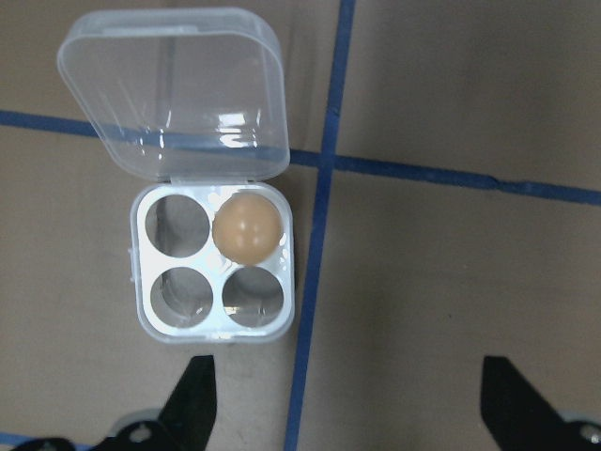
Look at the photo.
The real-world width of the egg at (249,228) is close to 4 centimeters.
